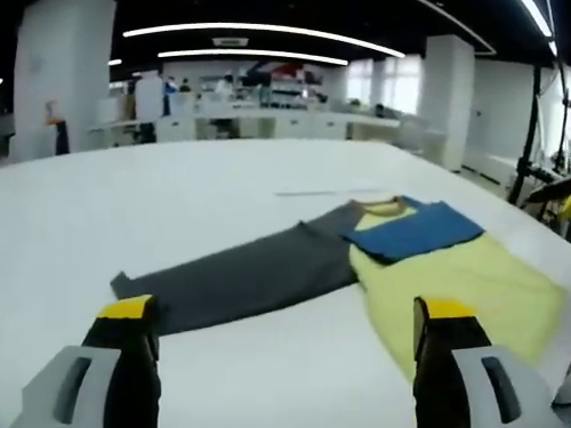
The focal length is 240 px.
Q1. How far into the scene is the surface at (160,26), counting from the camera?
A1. Close to 124.8 in.

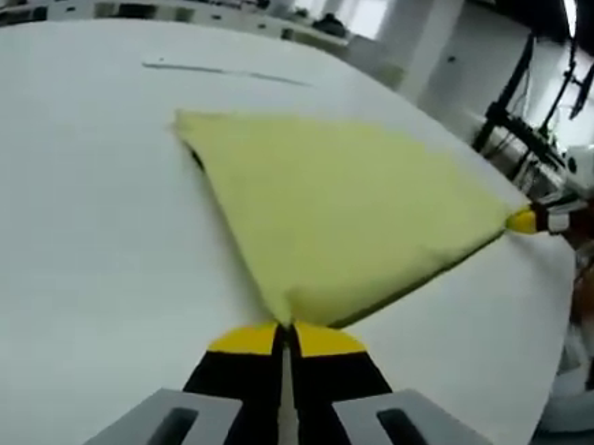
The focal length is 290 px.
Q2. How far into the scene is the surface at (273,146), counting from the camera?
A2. Close to 9.5 in.

